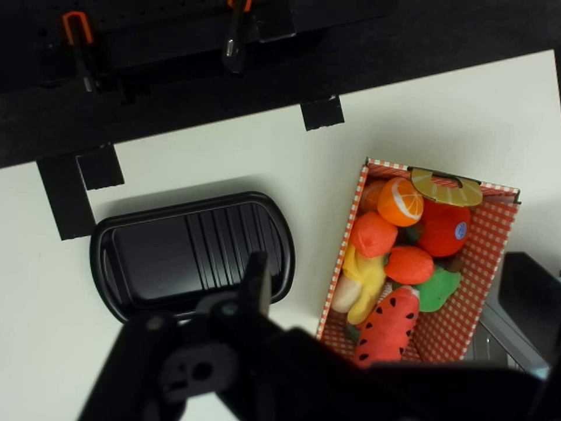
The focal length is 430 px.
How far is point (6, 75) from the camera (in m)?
0.559
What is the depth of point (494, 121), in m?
0.539
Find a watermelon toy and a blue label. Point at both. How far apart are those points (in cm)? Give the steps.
Watermelon toy: pixel (388, 326), depth ≈ 50.3 cm
Blue label: pixel (460, 230), depth ≈ 47.8 cm
Difference in the image plane ≈ 13.7 cm
Depth difference = 50.3 − 47.8 = 2.5 cm
Total distance = √(difference in the image plane² + depth difference²) = √(13.7² + 2.5²) = 13.9 cm
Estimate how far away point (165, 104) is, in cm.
124.4
